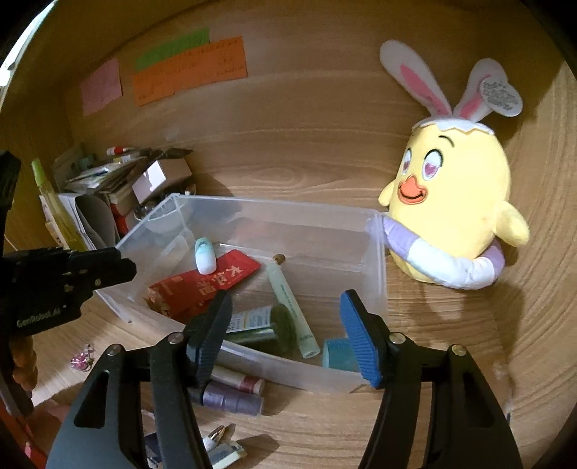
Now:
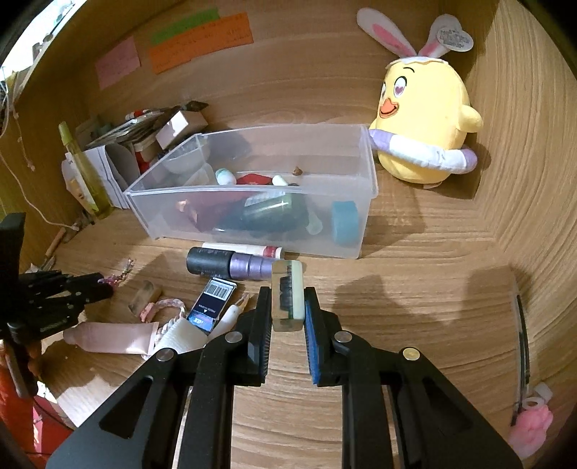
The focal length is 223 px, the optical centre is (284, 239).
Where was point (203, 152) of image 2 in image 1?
[183, 213]
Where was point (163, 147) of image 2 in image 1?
[140, 201]
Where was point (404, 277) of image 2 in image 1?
hidden
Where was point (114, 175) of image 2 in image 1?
[86, 229]
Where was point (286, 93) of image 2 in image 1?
[285, 146]
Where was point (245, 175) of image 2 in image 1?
[228, 251]
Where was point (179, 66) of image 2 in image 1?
[163, 99]
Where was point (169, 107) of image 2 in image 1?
[151, 148]
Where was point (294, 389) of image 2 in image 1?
out of view
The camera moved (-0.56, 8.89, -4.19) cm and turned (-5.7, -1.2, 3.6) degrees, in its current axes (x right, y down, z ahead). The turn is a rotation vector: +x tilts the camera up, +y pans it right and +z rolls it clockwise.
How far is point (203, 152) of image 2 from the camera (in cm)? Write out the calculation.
Match in image 1: (183, 213)
Lens distortion: too large to triangulate
Depth ≈ 32.7 cm
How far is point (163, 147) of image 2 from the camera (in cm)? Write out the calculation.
Match in image 1: (140, 201)
Lens distortion: too large to triangulate
Depth ≈ 32.9 cm
